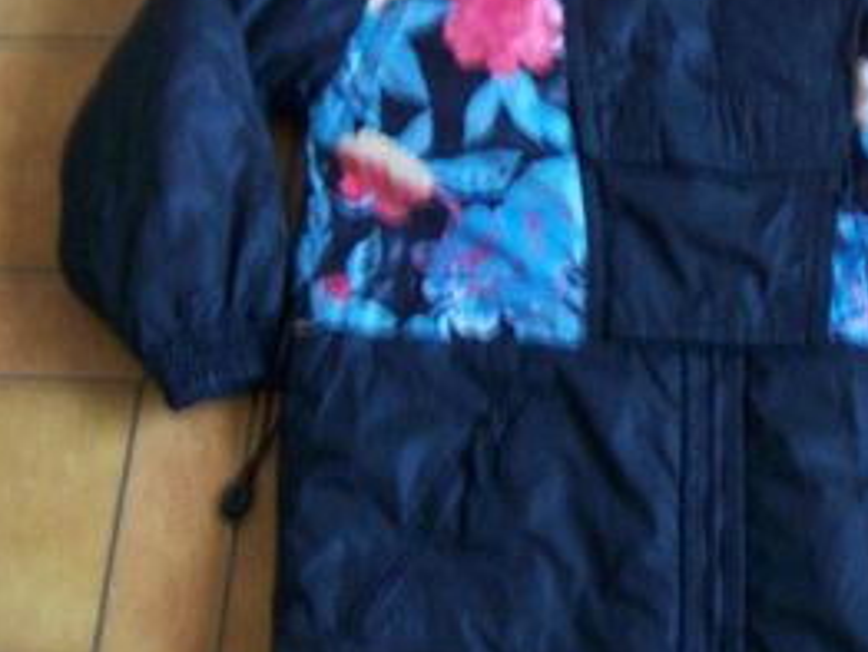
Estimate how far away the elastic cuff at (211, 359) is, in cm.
126.4
